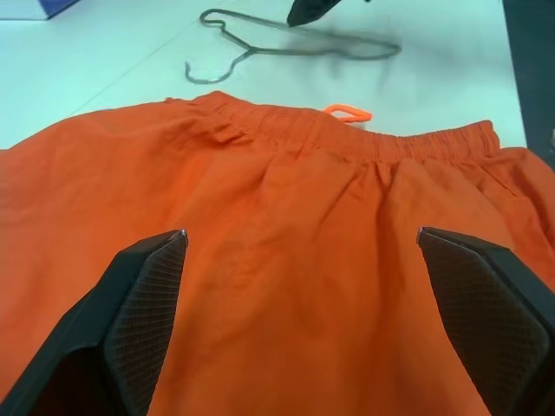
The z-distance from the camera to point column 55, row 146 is 22.1 centimetres.
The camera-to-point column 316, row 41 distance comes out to 39.8 centimetres.
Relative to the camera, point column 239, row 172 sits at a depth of 21.7 centimetres.
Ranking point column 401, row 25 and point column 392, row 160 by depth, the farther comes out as point column 401, row 25.
